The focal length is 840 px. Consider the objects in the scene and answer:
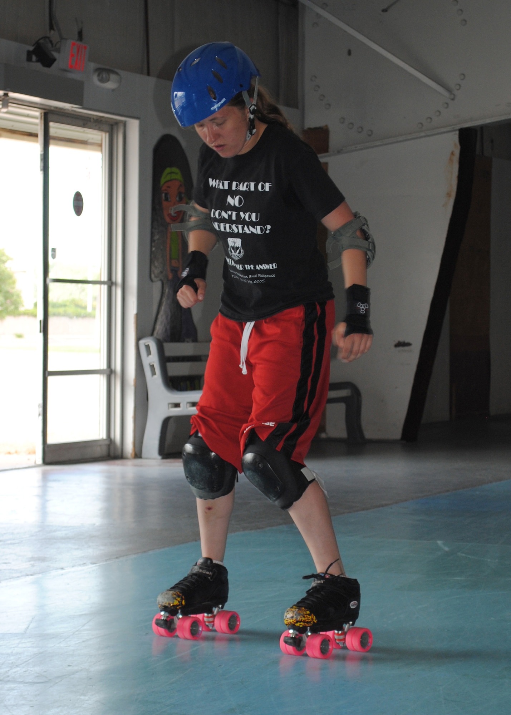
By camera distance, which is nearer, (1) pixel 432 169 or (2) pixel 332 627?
(2) pixel 332 627

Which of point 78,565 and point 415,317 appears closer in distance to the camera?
point 78,565

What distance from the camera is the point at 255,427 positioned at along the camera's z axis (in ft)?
7.14

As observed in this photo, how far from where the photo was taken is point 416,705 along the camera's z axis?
1.77m

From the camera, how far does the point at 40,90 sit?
5.74 metres

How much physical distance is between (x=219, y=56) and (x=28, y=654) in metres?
1.59

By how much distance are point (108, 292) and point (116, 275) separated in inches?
5.7

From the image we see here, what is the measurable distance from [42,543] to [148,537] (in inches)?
17.3

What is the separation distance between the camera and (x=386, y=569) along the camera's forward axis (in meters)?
2.98

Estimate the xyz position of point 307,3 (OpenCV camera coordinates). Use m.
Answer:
(0.44, -2.96, 6.99)

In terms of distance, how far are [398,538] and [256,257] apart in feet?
5.67

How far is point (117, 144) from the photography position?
21.6ft

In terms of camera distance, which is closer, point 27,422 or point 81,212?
point 81,212

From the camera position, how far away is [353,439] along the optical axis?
7.42m

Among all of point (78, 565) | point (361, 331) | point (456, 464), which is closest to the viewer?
point (361, 331)

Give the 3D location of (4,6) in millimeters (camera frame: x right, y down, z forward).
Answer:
(-1684, -2354, 5609)

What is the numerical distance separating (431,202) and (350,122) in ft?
3.90

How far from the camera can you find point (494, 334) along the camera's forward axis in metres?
9.82

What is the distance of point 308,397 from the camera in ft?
7.30

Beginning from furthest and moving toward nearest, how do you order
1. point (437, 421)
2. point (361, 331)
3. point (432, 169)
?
point (437, 421), point (432, 169), point (361, 331)

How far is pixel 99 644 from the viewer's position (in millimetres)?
2164

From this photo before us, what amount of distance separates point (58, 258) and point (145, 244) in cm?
70

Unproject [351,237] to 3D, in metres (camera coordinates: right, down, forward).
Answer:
(0.25, -0.32, 2.20)
